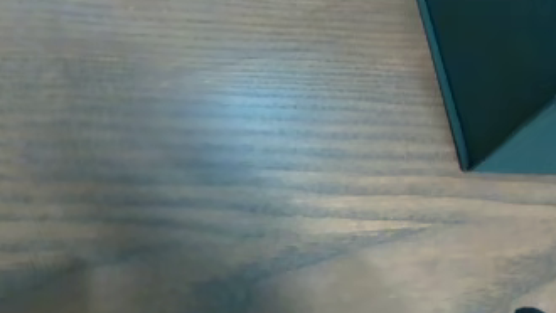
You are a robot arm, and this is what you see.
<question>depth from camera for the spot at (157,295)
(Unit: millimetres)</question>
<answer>179</answer>
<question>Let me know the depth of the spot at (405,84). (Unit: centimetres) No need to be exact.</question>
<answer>24</answer>
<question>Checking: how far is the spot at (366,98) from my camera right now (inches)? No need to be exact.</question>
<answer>9</answer>
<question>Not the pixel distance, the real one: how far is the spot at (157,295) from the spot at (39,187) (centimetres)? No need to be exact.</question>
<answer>6</answer>
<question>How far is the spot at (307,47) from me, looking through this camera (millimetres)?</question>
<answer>241</answer>
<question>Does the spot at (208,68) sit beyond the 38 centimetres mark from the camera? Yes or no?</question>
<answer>No</answer>
